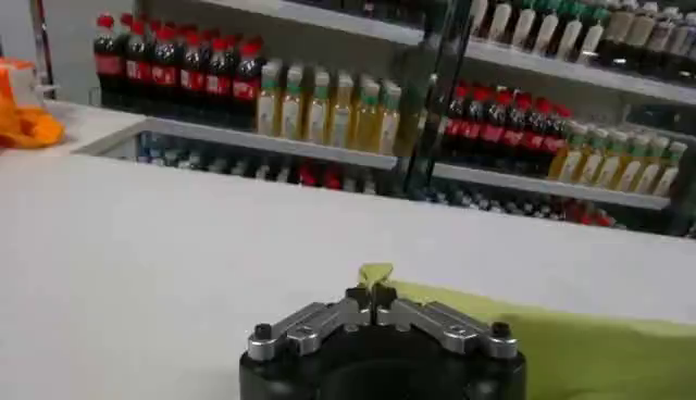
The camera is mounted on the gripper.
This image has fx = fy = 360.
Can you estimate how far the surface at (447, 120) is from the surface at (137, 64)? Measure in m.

0.85 meters

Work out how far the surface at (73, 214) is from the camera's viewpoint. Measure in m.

0.38 meters

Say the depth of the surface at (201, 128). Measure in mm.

1004 millimeters

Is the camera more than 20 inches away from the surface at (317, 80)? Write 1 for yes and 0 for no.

1

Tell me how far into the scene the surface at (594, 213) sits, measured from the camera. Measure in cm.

136 centimeters

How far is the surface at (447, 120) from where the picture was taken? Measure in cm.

99 centimeters

